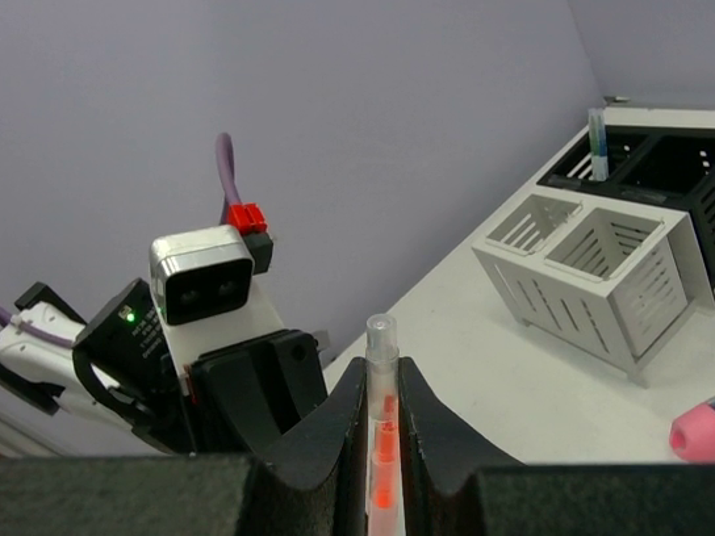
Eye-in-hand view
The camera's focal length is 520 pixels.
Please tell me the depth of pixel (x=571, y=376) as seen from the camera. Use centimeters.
52.2 cm
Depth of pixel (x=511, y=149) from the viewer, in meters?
0.876 m
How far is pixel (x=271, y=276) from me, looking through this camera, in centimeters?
77.7 cm
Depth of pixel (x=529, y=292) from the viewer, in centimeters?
52.5 cm
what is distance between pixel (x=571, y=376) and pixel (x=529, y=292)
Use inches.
3.9 in
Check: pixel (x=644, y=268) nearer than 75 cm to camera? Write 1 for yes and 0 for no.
1
